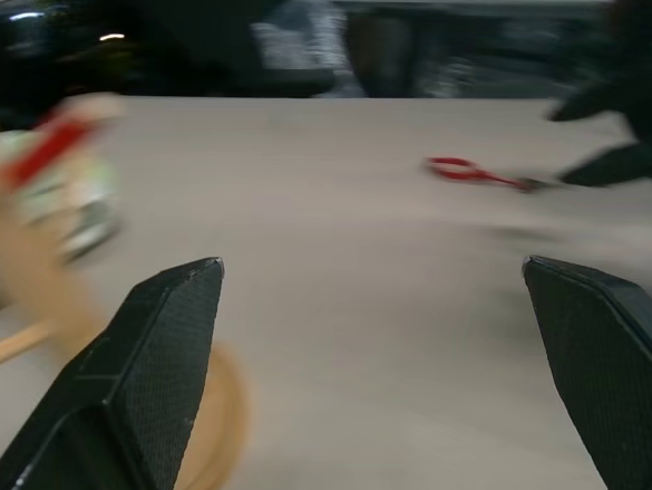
depth to the keychain at column 466, row 172:
45 cm
point column 600, row 447 z-depth:
7 cm
further back: point column 220, row 444 or point column 166, row 276:
point column 220, row 444
point column 596, row 313 distance from lens:
7 cm
